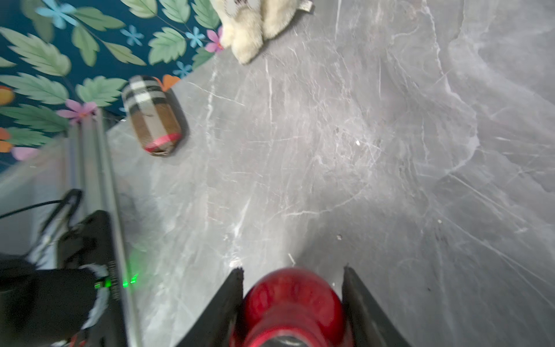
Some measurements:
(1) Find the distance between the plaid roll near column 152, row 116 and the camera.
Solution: About 28 cm
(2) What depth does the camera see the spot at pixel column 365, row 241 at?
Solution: About 19 cm
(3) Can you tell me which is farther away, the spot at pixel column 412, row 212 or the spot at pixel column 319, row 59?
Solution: The spot at pixel column 319, row 59
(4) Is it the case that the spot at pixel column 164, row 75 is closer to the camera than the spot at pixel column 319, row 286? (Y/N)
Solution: N
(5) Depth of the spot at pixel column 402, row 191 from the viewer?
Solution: About 20 cm
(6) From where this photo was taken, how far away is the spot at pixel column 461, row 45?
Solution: About 25 cm
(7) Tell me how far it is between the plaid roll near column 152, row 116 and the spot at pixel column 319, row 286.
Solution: About 31 cm
